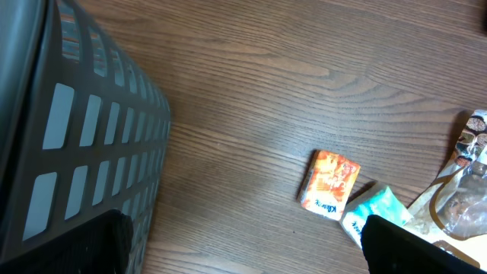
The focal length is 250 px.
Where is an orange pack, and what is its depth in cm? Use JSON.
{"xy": [329, 183], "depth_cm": 30.4}
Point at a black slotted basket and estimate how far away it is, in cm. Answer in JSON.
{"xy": [68, 130], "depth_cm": 11.0}
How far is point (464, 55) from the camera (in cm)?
32.8
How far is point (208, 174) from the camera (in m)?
0.335
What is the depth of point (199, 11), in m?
0.336
